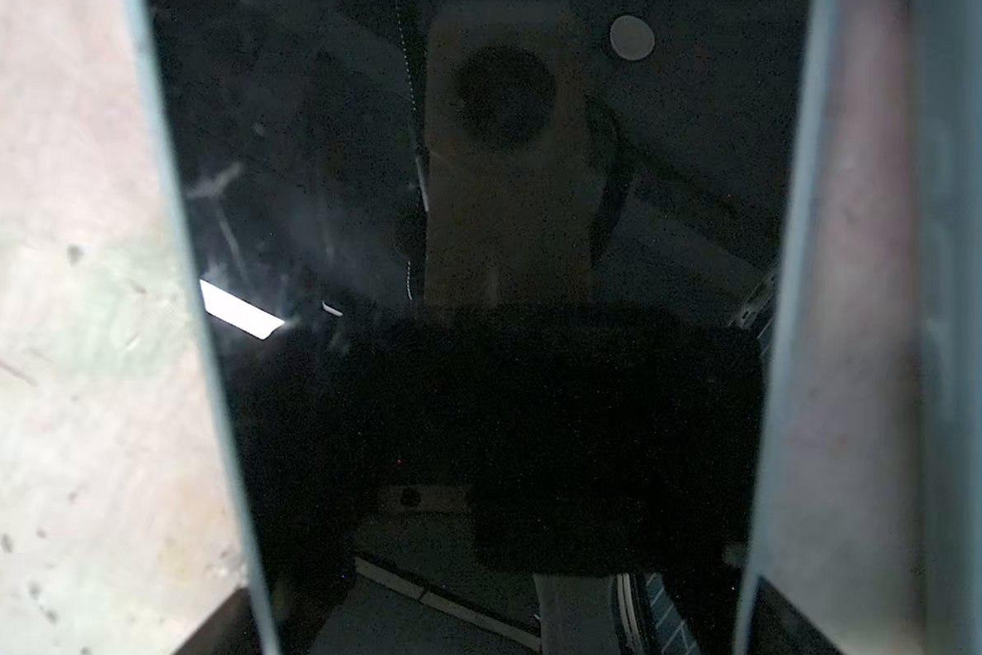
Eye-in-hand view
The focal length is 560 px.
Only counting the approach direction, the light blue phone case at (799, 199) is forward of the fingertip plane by 1.1 cm.
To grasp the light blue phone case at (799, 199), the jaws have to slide right.
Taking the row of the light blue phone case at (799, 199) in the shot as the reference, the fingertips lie below it.
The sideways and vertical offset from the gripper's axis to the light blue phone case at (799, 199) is 4.3 cm to the right and 6.4 cm up.
